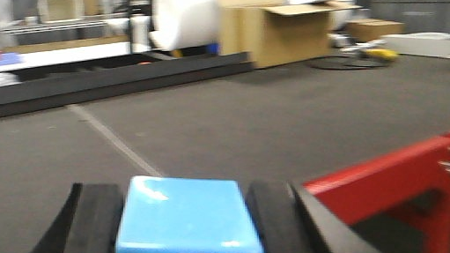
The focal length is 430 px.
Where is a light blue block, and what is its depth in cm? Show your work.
Position in the image: (187, 238)
Endpoints: (115, 249), (263, 249)
Span in the image = 263 - 115 = 148 px
Real span ≈ 2.9 cm
Distance from the camera = focal length * real span / span in the image = 430 * 2.9 / 148 = 8.4 cm
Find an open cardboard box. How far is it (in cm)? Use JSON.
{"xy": [280, 27], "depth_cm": 173.9}
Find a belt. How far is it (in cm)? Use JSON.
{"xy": [7, 164], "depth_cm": 97.6}
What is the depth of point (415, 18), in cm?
210.4
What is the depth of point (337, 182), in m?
0.742
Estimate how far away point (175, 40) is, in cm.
202.6
